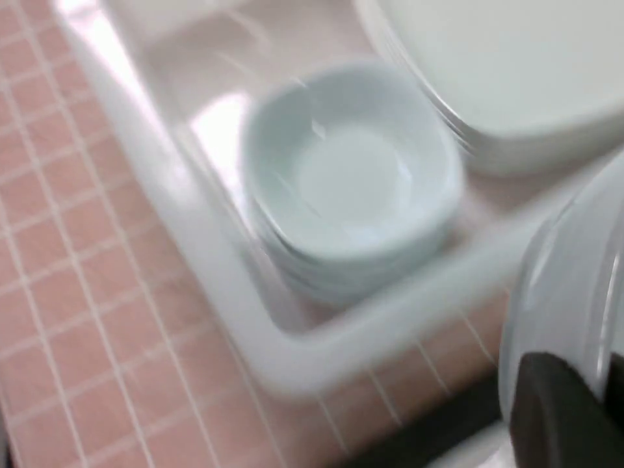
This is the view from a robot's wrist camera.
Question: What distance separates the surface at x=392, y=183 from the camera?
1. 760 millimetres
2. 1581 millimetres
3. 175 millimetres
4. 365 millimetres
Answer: 4.

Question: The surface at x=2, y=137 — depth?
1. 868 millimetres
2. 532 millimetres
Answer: 2.

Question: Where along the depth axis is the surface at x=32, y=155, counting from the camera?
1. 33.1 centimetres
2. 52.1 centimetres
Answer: 2.

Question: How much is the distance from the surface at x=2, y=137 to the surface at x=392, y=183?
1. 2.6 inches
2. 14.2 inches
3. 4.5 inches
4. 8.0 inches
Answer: 2.

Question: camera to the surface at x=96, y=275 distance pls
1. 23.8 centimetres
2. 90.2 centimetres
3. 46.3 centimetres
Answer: 3.

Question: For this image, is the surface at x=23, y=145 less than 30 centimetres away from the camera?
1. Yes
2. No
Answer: 2.

